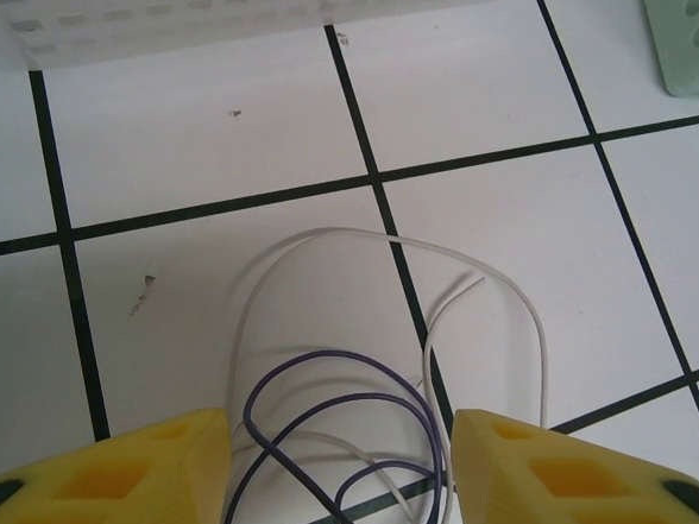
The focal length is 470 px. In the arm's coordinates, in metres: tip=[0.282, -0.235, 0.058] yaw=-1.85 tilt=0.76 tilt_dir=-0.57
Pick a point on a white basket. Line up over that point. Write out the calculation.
White basket: at (60, 18)
Where the gripper would land: (296, 415)
Error right in the picture ≈ -0.067 m
Error up in the picture ≈ 0.097 m
Picture right, in the arm's axes = (cos(yaw), sin(yaw)) = (cos(-1.85), sin(-1.85)) = (-0.276, -0.961)
Picture up, in the arm's axes = (-sin(yaw), cos(yaw)) = (0.961, -0.276)
Move = error right × picture right + error up × picture up = -0.067 × (-0.276, -0.961) + 0.097 × (0.961, -0.276) = (0.112, 0.038) m
Goal = tip + move = (0.282, -0.235) + (0.112, 0.038) = (0.394, -0.197) m
Length of the move = √(0.112² + 0.038²) = 0.118 m
Lined up to begin with (within 0.02 m)? 0.118 ≥ 0.02, so no
